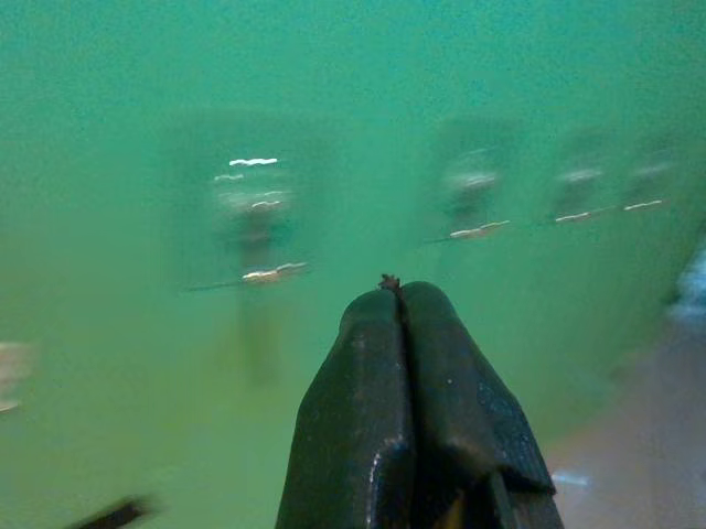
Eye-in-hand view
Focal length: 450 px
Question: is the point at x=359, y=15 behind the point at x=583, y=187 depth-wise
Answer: No.

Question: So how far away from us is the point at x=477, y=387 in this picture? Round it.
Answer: Around 6 cm.

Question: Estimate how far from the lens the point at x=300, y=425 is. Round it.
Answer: Around 6 cm.

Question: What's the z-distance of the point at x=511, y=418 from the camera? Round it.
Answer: Around 6 cm.

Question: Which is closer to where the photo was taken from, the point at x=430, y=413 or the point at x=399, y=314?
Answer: The point at x=430, y=413.

